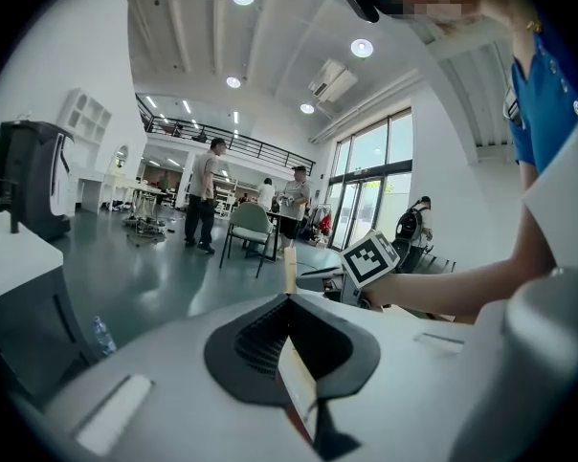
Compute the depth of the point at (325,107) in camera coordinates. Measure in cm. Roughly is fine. 445
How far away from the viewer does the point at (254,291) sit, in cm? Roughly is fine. 129
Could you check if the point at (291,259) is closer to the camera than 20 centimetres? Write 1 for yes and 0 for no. 0
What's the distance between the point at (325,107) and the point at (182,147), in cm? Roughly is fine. 586
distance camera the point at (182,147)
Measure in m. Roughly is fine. 4.31
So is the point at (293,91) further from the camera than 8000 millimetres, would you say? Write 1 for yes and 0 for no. 0
